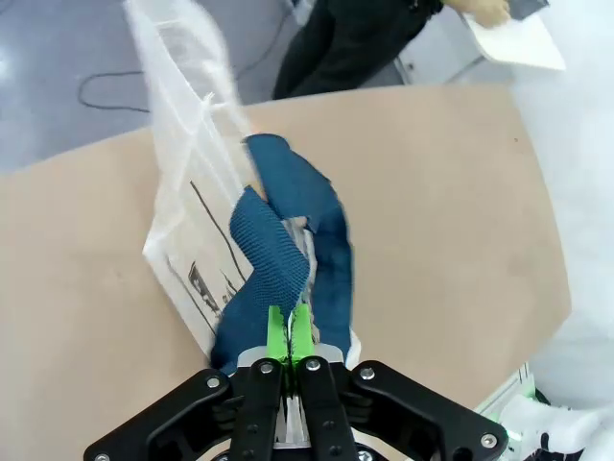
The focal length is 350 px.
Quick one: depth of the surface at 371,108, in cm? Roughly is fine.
54
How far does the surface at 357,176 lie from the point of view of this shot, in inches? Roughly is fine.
20
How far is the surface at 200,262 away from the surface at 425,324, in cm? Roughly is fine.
35
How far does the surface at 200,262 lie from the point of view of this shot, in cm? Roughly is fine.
39
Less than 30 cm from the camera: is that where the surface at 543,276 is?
No.
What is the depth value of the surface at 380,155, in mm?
530
